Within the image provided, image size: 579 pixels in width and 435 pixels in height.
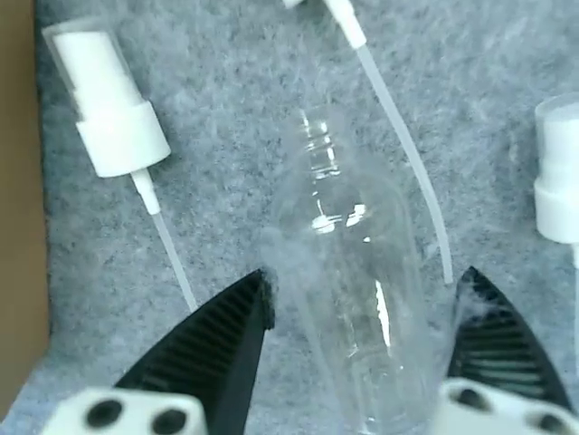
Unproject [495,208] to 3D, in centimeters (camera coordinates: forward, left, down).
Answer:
(14.1, -7.1, -0.3)

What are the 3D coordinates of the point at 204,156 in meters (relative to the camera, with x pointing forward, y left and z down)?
(0.137, 0.029, -0.020)

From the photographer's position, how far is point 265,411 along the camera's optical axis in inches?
8.09

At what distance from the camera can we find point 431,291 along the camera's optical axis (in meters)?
0.159

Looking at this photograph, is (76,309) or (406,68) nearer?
(406,68)

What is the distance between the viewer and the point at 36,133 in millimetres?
130

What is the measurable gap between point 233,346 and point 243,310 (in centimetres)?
1.5

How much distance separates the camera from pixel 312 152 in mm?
134

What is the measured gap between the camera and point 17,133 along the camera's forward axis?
120 millimetres

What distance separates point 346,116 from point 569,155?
63 mm

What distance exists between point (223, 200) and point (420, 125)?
7.0 centimetres

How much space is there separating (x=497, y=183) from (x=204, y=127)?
0.098m

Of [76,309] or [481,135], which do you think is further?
[76,309]

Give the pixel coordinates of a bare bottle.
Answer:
(352, 298)

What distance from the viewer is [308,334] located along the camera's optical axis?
0.176m

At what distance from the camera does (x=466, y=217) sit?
143 millimetres

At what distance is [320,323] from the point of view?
0.172 meters
